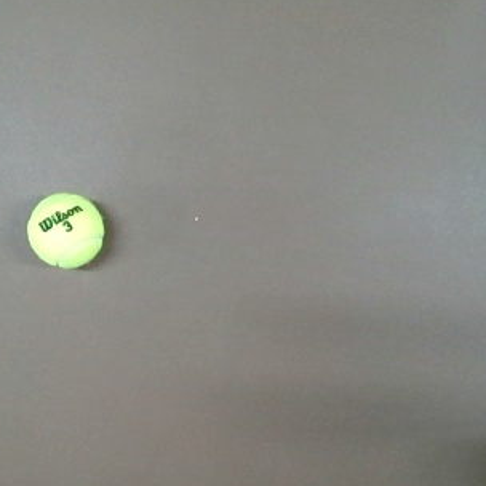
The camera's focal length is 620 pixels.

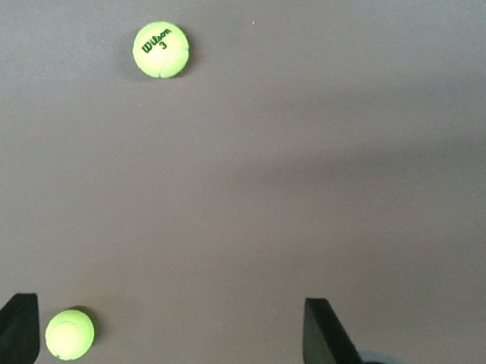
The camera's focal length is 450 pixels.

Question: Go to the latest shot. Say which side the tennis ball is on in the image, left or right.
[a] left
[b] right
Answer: [a]

